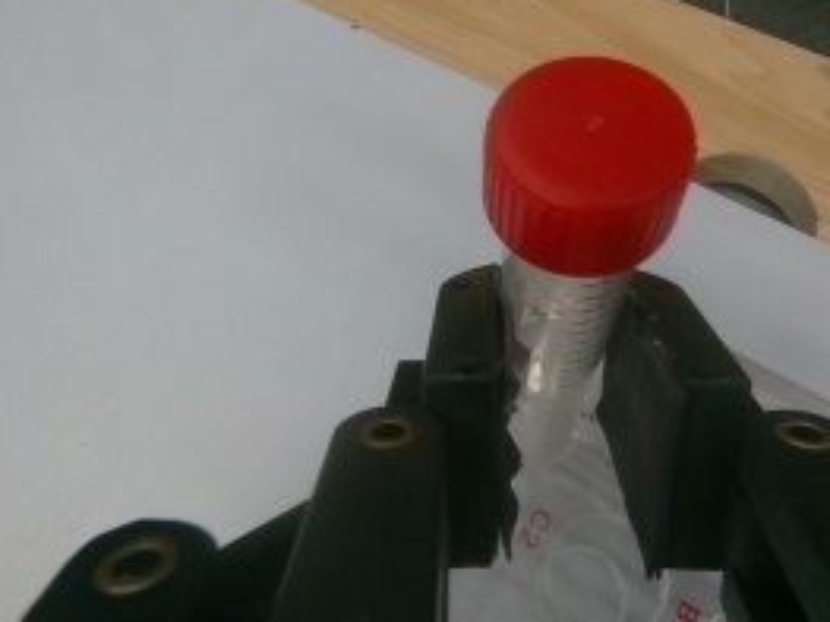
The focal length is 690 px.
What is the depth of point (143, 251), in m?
0.210
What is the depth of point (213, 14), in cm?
25.8
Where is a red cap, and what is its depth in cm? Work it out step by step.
Position in the image: (588, 137)
Opposite edges: (582, 276), (595, 58)
Span in the image = √((595 - 582)² + (276 - 58)²) = 218 px
Real span ≈ 1.8 cm
Depth = focal length · real span / span in the image = 690 · 1.8 / 218 = 5.7 cm
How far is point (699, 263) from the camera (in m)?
0.203
